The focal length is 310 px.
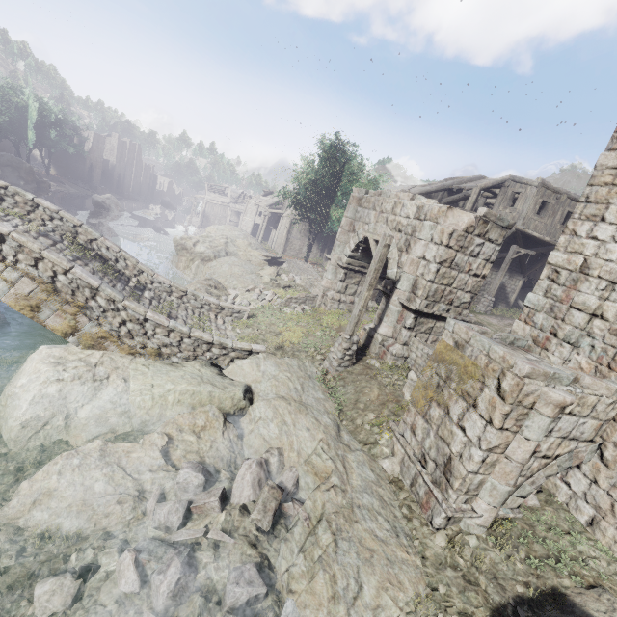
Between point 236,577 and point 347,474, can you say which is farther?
point 347,474

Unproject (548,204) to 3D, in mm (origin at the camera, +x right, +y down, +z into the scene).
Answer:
(15337, -6635, 19750)

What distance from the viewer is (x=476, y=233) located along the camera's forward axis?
10422mm

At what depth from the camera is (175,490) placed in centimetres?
618

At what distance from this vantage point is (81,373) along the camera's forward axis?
809 cm

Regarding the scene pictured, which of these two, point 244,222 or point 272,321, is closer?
point 272,321

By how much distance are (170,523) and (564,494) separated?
780 cm

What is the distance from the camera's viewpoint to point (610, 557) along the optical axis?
546cm

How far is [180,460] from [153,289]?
803 centimetres

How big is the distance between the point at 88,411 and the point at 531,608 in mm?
9780

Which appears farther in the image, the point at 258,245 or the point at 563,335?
the point at 258,245

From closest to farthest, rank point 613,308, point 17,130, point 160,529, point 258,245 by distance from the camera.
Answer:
point 160,529, point 613,308, point 258,245, point 17,130

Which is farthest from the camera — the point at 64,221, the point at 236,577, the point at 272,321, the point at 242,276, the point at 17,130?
the point at 17,130

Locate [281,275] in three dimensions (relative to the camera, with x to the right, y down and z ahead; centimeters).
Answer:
(-204, -247, 2289)

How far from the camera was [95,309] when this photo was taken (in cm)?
887

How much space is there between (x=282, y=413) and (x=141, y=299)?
6965 millimetres

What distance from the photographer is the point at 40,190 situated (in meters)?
40.6

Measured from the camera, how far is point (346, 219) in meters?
15.7

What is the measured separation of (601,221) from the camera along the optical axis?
6.42m

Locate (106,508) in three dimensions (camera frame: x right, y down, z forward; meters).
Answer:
(-3.69, 3.65, 5.63)

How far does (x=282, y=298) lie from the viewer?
17.8m

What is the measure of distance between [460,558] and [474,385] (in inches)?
121

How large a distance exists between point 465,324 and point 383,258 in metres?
3.83
